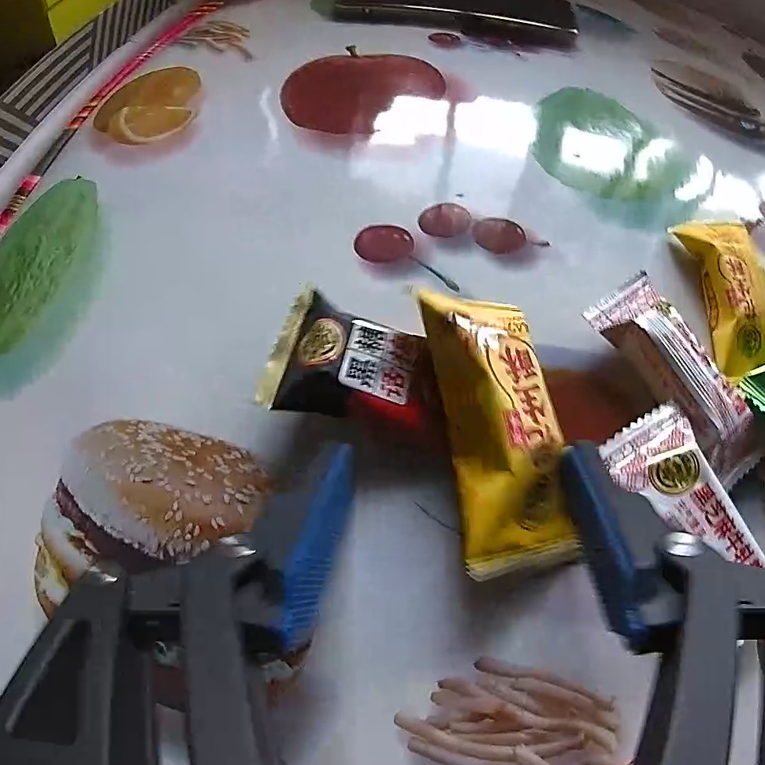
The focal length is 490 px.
If a waterline drawn on the image rose steadily from its bottom edge, which of the yellow packet at [498, 410] or the dark phone would it reach last?
the dark phone
Reading the photo as a north-up map, which of the dark phone or the yellow packet at [498, 410] would you reach first when walking in from its southern edge?
the yellow packet
